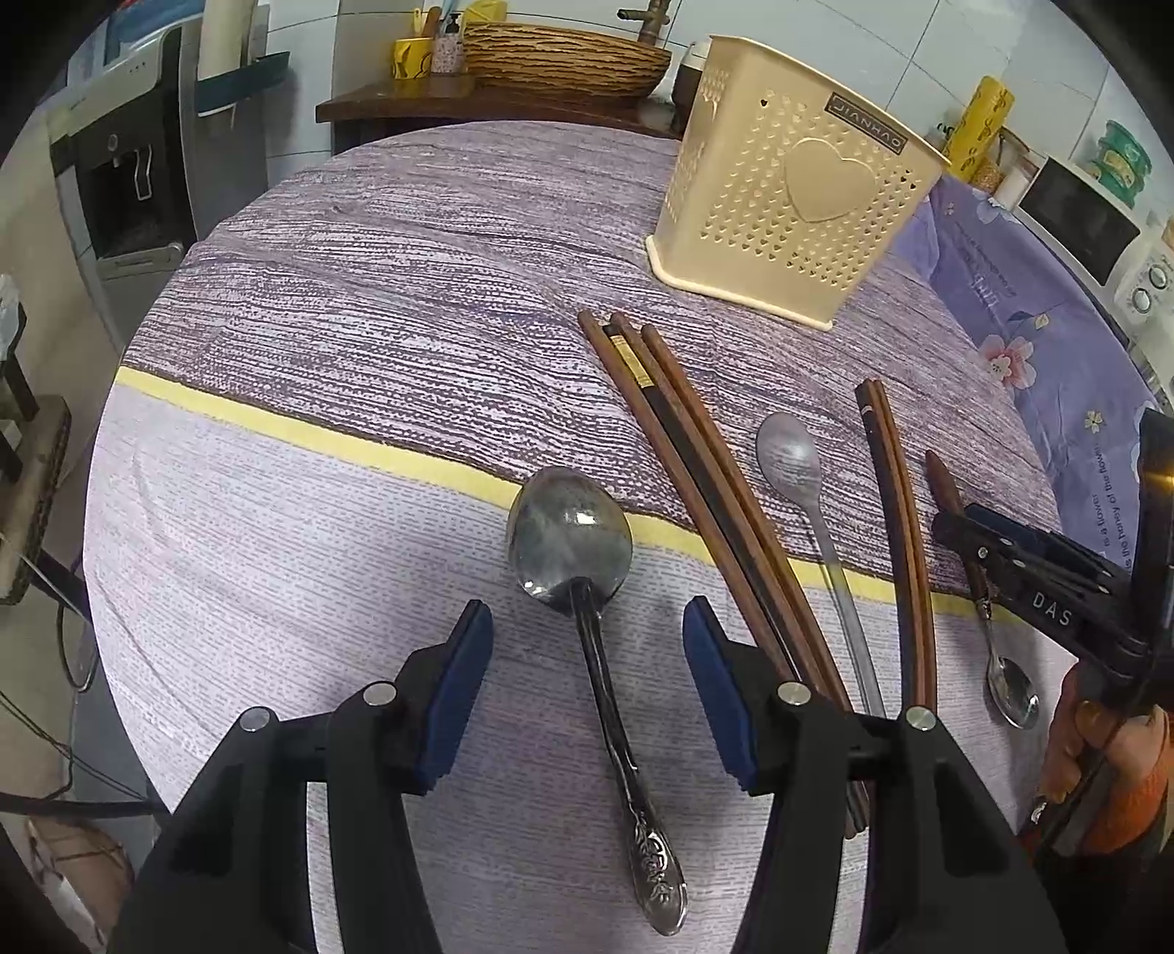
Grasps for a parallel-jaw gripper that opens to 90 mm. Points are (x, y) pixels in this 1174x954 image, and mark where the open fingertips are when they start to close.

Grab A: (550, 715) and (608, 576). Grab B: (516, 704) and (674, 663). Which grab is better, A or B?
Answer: B

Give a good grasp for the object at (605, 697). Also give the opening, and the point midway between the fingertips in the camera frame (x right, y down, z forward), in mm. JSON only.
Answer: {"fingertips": [[551, 699], [646, 681]], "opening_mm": 28, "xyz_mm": [3, 57, 120]}

